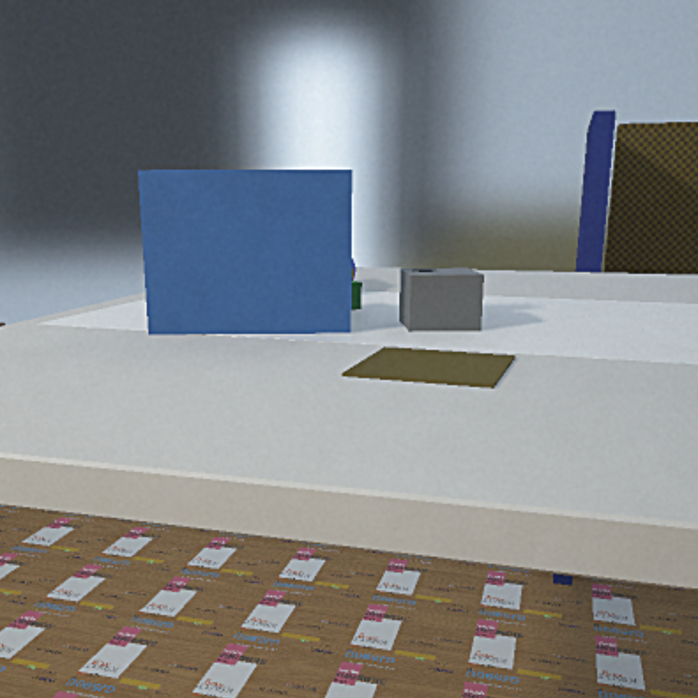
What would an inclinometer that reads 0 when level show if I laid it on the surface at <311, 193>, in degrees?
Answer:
90 degrees
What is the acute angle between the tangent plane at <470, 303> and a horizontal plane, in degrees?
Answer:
90 degrees
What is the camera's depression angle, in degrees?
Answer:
11 degrees
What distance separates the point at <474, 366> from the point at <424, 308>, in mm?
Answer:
172 millimeters
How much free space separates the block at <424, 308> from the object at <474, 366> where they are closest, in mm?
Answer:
93 millimeters
